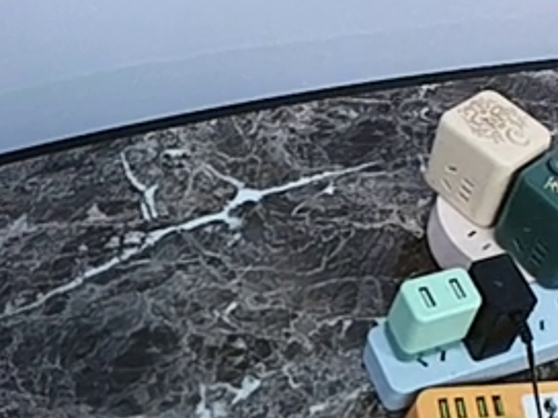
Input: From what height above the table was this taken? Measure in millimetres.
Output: 352 millimetres
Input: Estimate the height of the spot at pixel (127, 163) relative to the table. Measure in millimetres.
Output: 0 millimetres
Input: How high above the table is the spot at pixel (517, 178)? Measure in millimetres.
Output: 76 millimetres
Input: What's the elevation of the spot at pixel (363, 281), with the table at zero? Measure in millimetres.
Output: 0 millimetres
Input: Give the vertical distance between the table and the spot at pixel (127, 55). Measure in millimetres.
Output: 51 millimetres
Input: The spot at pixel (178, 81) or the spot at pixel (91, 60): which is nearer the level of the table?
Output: the spot at pixel (178, 81)
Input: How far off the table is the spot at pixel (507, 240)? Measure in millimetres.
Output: 41 millimetres
